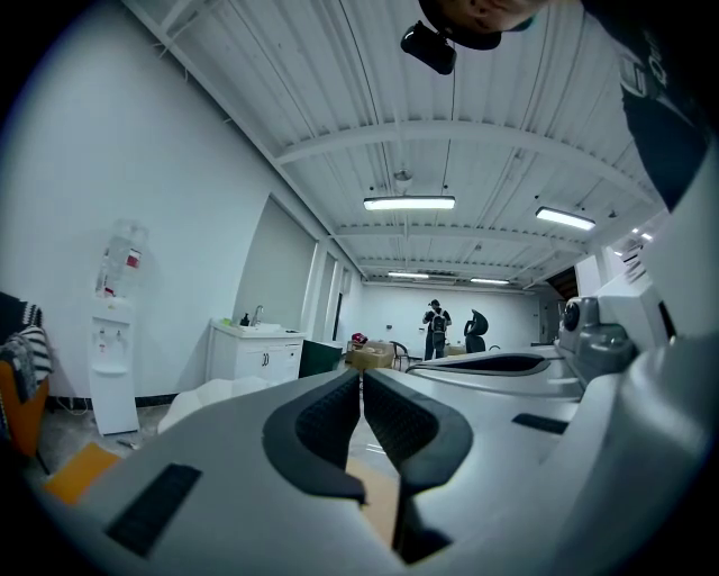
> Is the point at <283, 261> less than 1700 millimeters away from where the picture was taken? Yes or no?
No.
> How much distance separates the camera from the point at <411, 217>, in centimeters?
277.1 centimeters.
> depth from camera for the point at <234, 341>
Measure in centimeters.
114.7 centimeters.
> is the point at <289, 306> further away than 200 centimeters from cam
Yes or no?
Yes.
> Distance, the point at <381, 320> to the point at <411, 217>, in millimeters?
2974 millimeters.
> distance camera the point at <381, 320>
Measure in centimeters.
479.9 centimeters.
